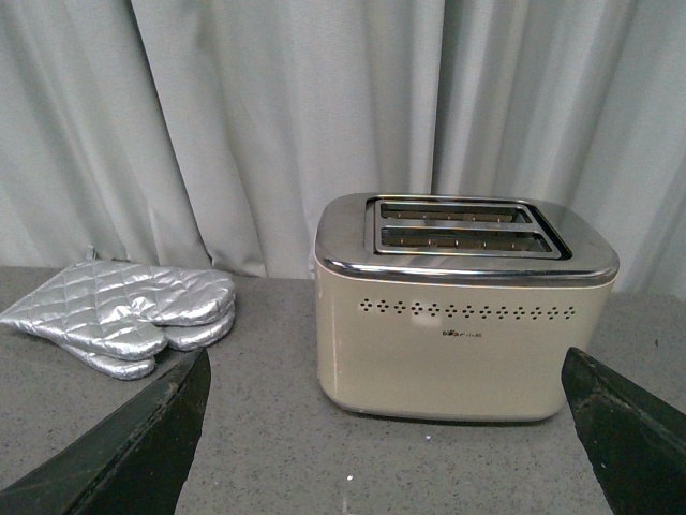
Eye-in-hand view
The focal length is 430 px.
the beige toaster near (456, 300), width 0.231m
